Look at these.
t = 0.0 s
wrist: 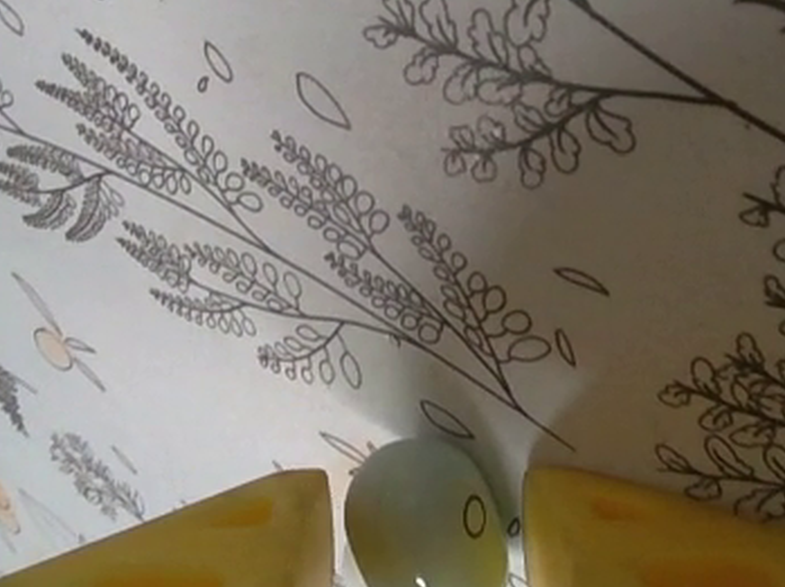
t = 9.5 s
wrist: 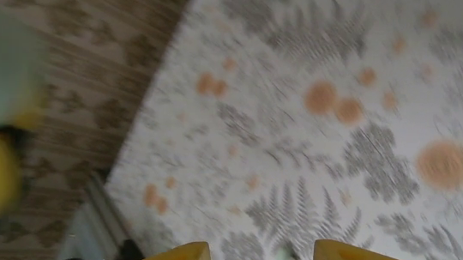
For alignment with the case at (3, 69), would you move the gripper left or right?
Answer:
left
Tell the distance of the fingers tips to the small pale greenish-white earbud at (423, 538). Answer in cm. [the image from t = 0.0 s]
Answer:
0.5 cm
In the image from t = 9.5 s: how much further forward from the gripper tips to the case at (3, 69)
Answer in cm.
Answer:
2.8 cm
